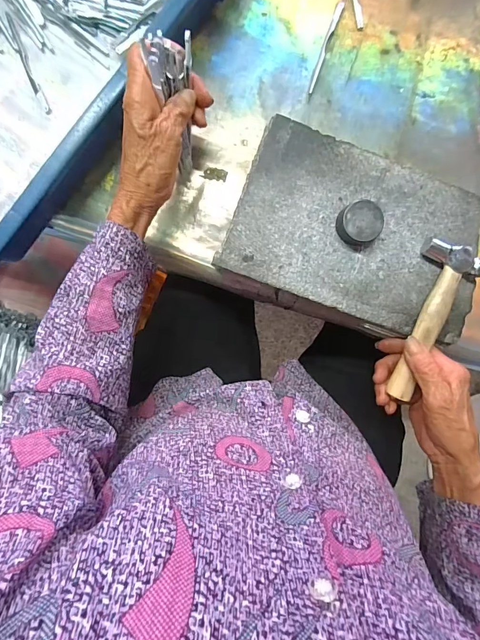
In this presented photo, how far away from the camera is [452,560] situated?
31.7 cm

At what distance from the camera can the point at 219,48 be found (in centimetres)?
37.6

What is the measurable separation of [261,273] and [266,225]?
4.5 cm

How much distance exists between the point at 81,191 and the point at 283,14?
0.970ft

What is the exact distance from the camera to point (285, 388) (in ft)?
1.34

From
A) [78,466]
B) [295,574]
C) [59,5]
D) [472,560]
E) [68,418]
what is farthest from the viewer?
[59,5]

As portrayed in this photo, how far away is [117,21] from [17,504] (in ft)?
1.44

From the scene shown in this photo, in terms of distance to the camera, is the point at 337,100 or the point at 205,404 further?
the point at 337,100

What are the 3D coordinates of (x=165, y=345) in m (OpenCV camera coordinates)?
(-0.101, 0.035, 0.490)

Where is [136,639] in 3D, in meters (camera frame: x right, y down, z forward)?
(-0.042, 0.130, 0.151)

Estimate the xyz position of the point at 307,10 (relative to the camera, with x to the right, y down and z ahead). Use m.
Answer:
(0.075, -0.344, 0.382)

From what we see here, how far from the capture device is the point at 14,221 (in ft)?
0.99

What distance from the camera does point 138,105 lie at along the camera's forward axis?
267 millimetres

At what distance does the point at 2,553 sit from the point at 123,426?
0.677 feet

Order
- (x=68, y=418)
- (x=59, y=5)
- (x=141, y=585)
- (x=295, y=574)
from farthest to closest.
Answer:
(x=59, y=5), (x=68, y=418), (x=295, y=574), (x=141, y=585)

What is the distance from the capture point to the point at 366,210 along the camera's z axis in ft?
1.03

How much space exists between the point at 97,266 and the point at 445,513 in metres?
0.37

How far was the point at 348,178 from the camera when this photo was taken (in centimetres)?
33.3

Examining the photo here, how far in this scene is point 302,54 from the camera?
38.4 cm

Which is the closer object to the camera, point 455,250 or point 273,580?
point 273,580

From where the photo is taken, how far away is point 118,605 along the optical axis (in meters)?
0.16

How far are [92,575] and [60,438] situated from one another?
0.351ft
